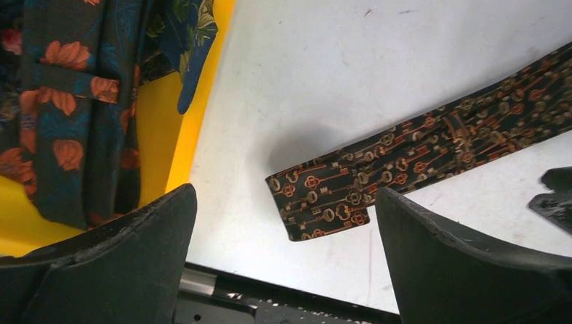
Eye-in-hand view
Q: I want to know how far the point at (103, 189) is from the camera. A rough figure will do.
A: 0.20 m or so.
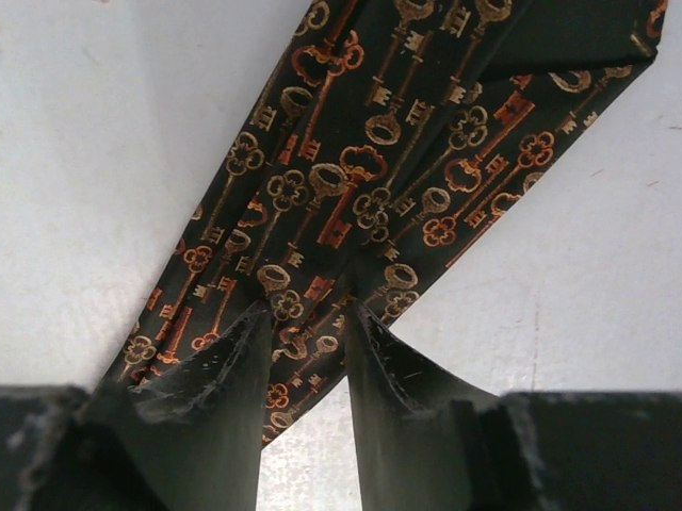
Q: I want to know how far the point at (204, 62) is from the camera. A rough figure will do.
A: 0.11 m or so.
